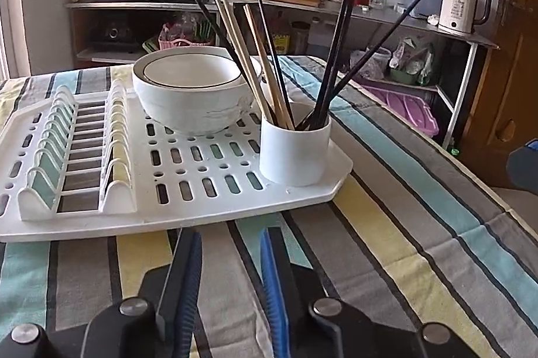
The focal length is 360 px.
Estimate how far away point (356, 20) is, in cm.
162.3
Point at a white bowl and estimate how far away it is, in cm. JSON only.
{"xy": [192, 93], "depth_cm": 36.2}
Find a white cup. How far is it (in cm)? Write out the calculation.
Position in the image: (295, 149)
Endpoints: (261, 150), (328, 154)
Size in pixels = √((328 − 261)² + (154 − 150)²) = 67 px
Physical size ≈ 6.5 cm
Depth = focal length × physical size / size in pixels = 360 × 6.5 / 67 = 34.9 cm
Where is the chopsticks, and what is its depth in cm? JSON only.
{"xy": [268, 72], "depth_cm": 35.4}
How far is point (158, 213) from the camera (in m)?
0.304
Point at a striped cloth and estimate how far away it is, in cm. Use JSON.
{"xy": [414, 222], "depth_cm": 32.1}
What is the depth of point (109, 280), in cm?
24.8
